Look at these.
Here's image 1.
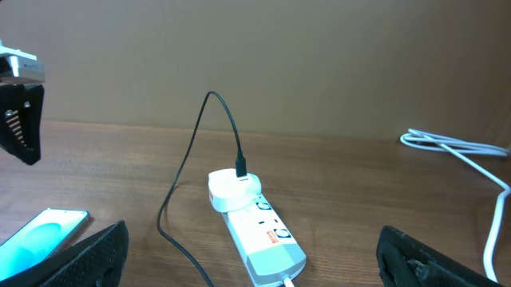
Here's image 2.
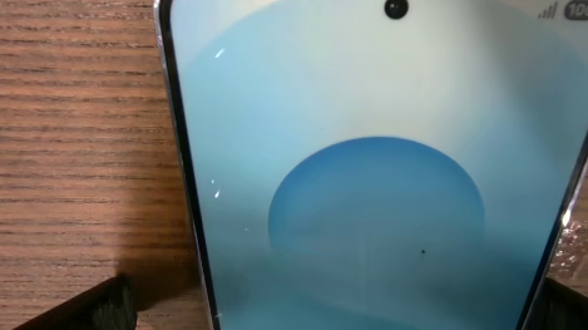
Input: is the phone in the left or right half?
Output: Right
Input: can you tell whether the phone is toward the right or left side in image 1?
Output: Left
